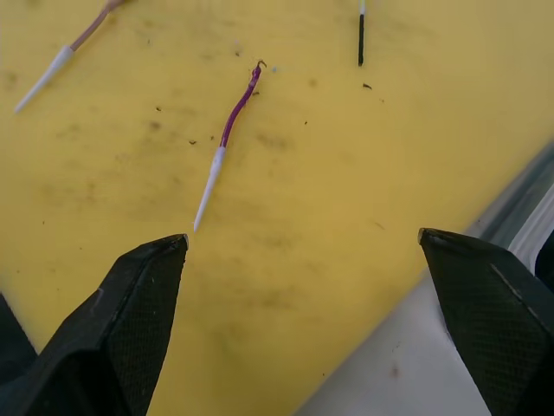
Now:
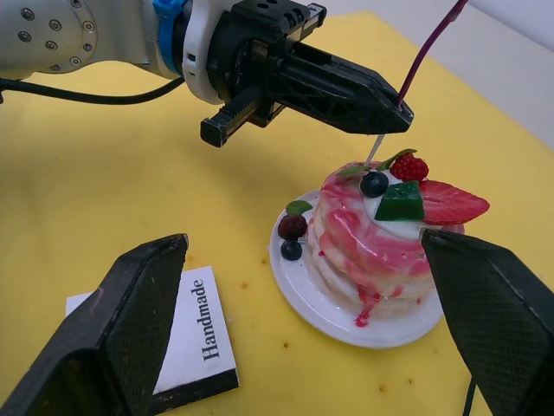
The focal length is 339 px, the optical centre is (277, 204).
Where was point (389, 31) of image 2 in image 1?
out of view
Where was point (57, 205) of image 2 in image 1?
out of view
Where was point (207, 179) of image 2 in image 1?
out of view
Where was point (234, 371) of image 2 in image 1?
out of view
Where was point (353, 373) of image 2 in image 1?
out of view
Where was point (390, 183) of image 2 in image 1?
out of view
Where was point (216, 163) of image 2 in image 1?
out of view
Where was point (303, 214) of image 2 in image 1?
out of view
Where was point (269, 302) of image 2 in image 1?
out of view
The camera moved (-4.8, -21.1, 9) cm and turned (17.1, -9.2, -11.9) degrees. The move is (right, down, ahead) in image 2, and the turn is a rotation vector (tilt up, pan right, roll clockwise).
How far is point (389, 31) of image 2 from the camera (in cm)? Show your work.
In image 1: out of view, so can't triangulate
Depth ~ 47.9 cm
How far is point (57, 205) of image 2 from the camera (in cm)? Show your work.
In image 1: out of view, so can't triangulate
Depth ~ 23.6 cm
